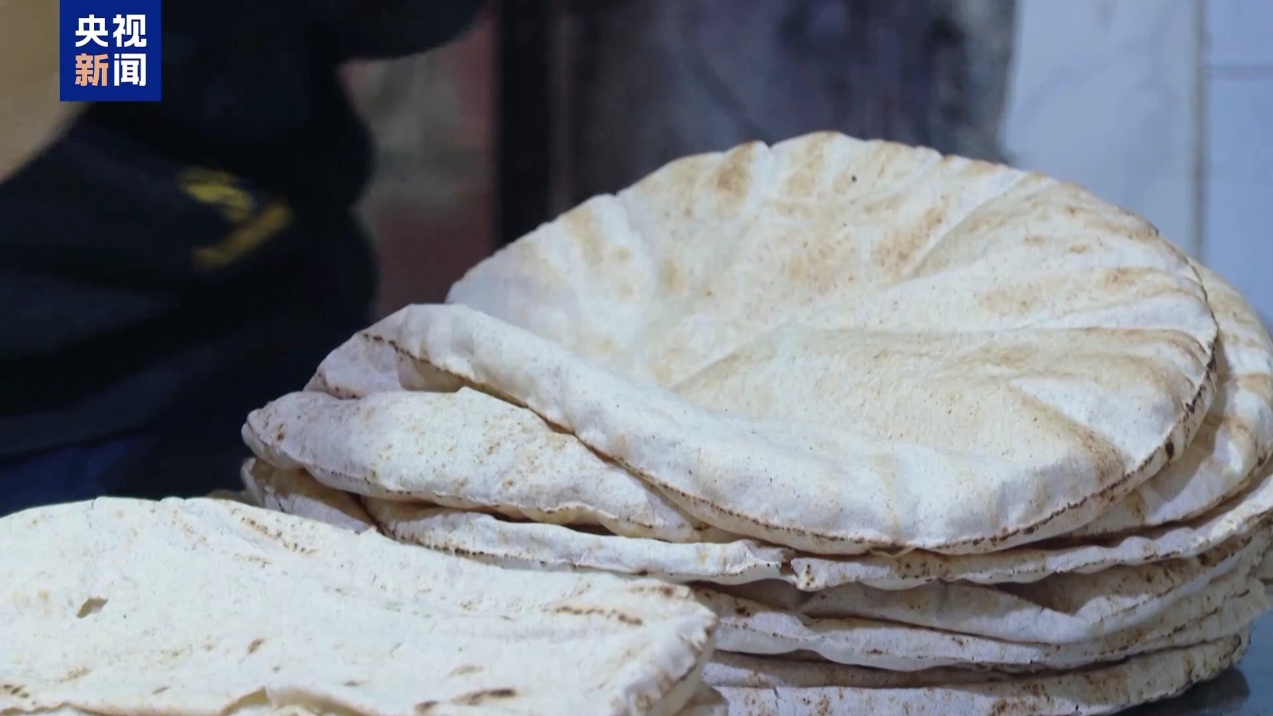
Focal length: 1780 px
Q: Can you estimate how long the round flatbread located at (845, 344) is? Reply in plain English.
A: The span of the round flatbread located at (845, 344) along its longest direction is 0.270 meters.
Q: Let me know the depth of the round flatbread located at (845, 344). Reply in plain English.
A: The image puts the round flatbread located at (845, 344) at a depth of 0.604 meters.
